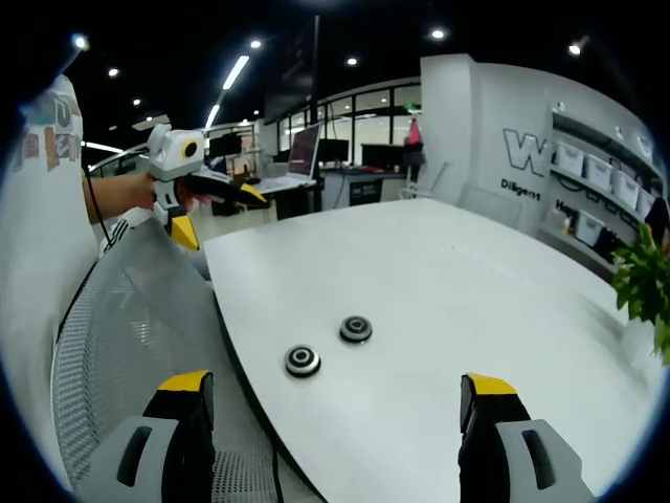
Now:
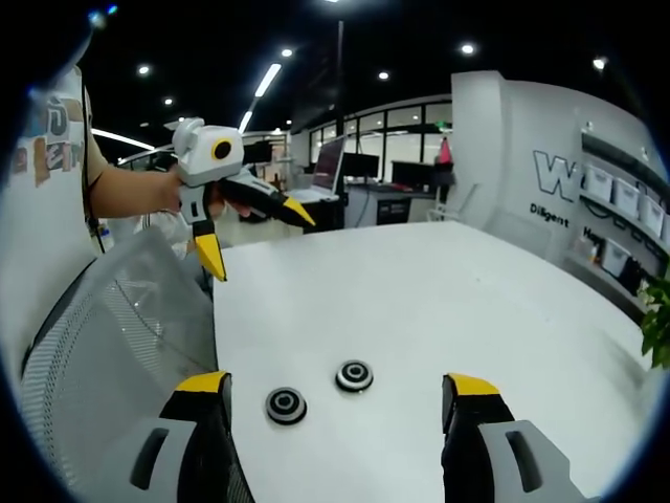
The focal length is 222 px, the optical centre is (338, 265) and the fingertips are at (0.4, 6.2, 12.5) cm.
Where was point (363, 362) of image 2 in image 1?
[362, 317]
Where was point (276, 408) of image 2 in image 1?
[295, 362]
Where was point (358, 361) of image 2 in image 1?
[358, 316]
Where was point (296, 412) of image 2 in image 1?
[312, 364]
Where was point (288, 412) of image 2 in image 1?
[305, 365]
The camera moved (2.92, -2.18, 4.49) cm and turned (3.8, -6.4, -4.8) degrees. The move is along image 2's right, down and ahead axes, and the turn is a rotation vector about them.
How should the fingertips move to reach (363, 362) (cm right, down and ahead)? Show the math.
In image 1: (362, 317)
Lens distortion: too large to triangulate
Depth ≈ 25.1 cm
Right of the camera ≈ 3.1 cm
Down from the camera ≈ 11.8 cm
From the fingertips = (right, down, depth) - fingertips = (3.1, 11.8, 25.1) - (0.4, 6.2, 12.5) = (2.7, 5.6, 12.6) cm
Between the fingers? no
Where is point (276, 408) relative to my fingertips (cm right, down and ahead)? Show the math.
In image 1: (295, 362)
Lens distortion: too large to triangulate
Depth ≈ 18.7 cm
Right of the camera ≈ -6.3 cm
Down from the camera ≈ 14.6 cm
From the fingertips = (right, down, depth) - fingertips = (-6.3, 14.6, 18.7) - (0.4, 6.2, 12.5) = (-6.7, 8.4, 6.2) cm
Between the fingers? no
